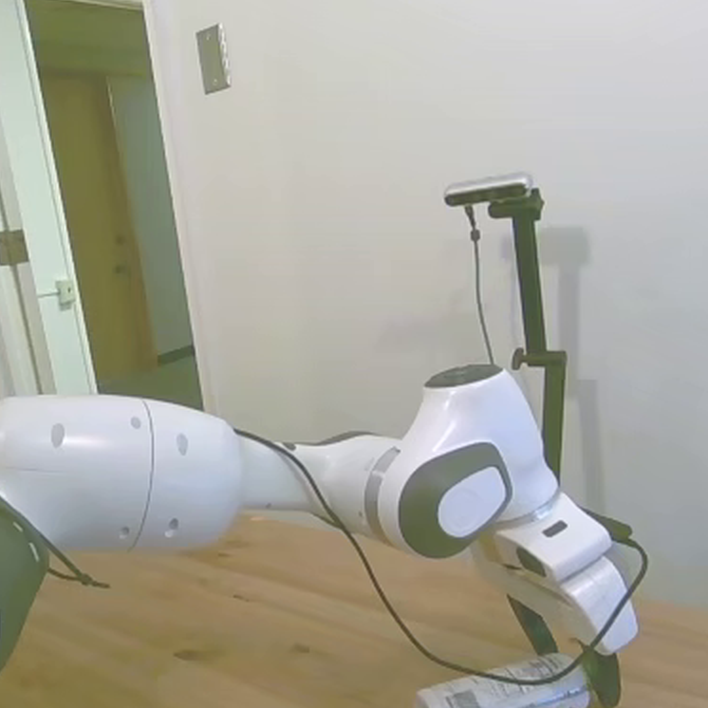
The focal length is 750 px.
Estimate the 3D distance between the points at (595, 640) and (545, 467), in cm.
14.8
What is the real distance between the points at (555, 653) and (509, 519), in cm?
22.3
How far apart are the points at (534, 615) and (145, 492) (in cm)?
48.2
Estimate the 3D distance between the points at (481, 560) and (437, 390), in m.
0.241
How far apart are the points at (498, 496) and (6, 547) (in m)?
0.384
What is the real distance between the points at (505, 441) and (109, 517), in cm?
34.1
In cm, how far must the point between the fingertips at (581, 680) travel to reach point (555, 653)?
4.1
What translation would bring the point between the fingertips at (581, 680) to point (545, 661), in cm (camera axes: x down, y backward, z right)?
-0.7, -3.5, -2.2
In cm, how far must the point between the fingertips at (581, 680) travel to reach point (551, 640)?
4.7
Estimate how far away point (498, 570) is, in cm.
74.9
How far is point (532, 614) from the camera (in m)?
0.761
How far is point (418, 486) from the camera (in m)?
0.587
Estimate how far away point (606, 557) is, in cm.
62.5
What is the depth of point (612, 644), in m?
0.614
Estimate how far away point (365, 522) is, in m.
0.641
